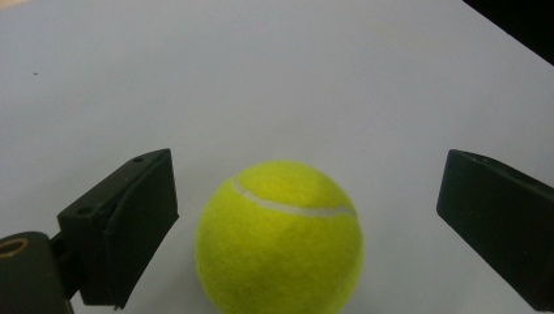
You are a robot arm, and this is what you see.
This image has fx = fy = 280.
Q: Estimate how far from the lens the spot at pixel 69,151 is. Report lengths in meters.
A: 0.144 meters.
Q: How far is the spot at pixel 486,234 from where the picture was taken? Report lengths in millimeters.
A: 81 millimeters.
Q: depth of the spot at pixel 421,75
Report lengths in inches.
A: 9.4 inches.
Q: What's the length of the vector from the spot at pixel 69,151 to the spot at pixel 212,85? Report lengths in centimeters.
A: 8.6 centimeters.
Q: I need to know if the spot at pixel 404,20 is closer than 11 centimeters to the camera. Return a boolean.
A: False
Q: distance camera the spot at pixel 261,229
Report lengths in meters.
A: 0.088 meters.
